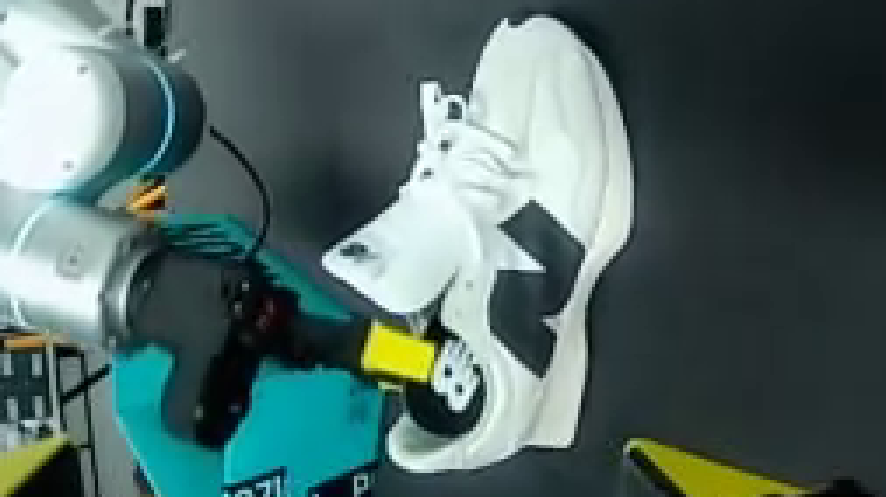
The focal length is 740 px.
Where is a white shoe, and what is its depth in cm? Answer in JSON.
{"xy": [513, 211], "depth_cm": 41.5}
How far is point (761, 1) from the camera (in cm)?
33.3
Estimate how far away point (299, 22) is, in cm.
76.6
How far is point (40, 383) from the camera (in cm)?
297.2
